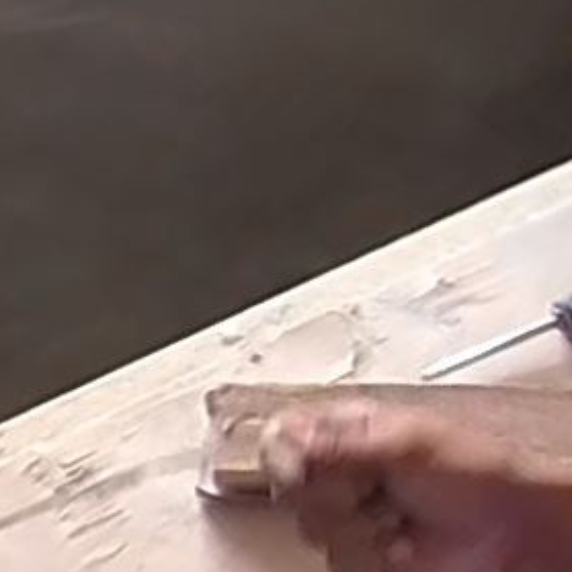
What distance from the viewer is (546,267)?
0.75m

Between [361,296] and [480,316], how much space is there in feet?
0.25

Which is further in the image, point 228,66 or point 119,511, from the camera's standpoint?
point 228,66

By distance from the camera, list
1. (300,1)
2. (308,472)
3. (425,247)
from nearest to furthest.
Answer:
(308,472)
(425,247)
(300,1)

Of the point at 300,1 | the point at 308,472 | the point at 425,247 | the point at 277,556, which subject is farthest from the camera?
the point at 300,1

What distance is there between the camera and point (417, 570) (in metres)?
0.52

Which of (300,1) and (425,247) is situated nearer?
(425,247)

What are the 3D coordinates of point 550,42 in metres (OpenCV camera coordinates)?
(0.333, -0.305, 1.517)

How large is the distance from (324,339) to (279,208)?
1042 mm

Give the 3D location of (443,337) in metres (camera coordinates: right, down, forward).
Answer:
(0.098, 0.032, 0.728)

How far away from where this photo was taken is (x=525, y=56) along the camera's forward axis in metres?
1.54

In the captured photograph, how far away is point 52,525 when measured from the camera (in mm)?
662

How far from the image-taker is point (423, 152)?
1684 millimetres

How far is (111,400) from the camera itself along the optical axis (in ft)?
2.34

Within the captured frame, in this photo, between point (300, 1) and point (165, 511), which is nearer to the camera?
point (165, 511)

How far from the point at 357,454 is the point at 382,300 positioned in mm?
234

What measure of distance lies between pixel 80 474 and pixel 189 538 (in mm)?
77

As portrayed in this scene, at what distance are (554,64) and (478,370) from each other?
3.031 feet

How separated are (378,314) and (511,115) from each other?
0.95 m

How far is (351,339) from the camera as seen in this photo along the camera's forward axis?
726 millimetres

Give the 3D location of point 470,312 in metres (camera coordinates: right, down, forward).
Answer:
(0.115, 0.017, 0.734)

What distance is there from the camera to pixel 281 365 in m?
0.71

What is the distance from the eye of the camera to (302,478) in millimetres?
520
